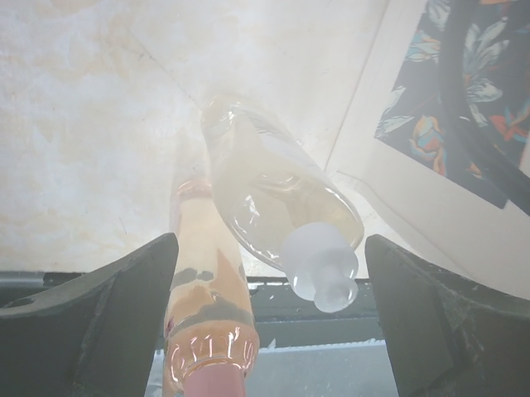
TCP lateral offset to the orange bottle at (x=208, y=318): left: 1.2 in
